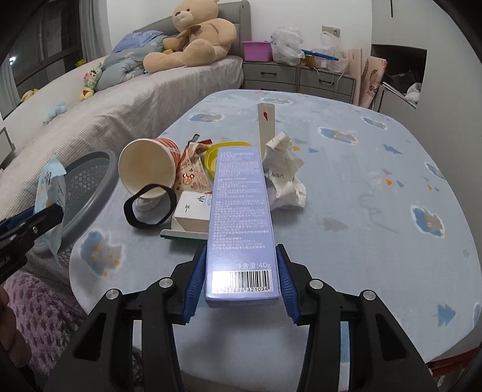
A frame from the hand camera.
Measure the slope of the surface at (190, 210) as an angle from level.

2°

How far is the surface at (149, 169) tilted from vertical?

16°

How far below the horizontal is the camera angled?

47°

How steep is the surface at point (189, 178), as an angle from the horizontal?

29°

